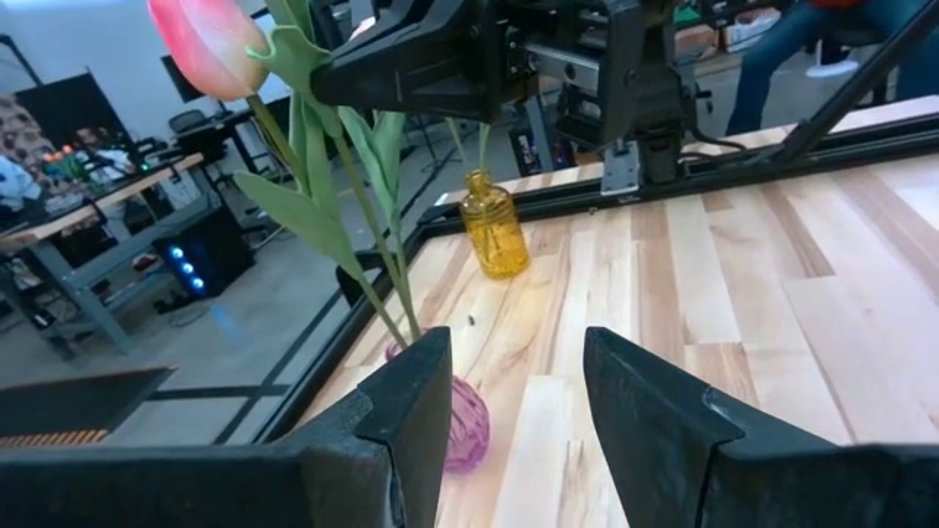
> From the camera's view, would pushing the green leaf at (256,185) on its right side make it slide toward the pink vase at (467,442)?
No
> If the green leaf and the pink vase at (467,442) were both pushed leftward across the camera's view, which of the green leaf or the pink vase at (467,442) would be in the lead?
The green leaf
> To make the green leaf as far from the camera as the pink vase at (467,442), which way would the green leaf need to move, away from the camera or toward the camera?
Away from the camera
> With y measured downward from the top of the image, whose center has the lower y number, the pink vase at (467,442) or the green leaf?
The green leaf
